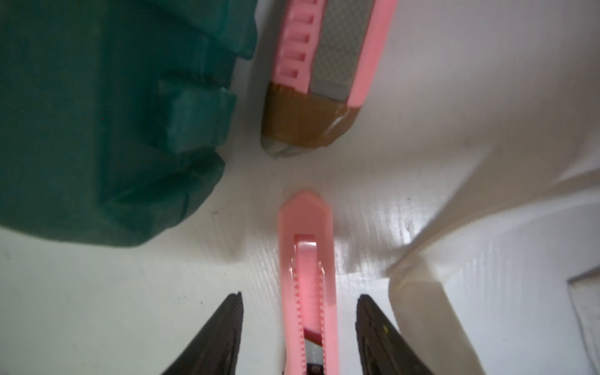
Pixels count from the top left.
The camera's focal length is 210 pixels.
**Question:** Is the separation between the green EXPLOIT tool case at (117, 102) and the tool tip below 6 centimeters? (yes/no)
**Answer:** no

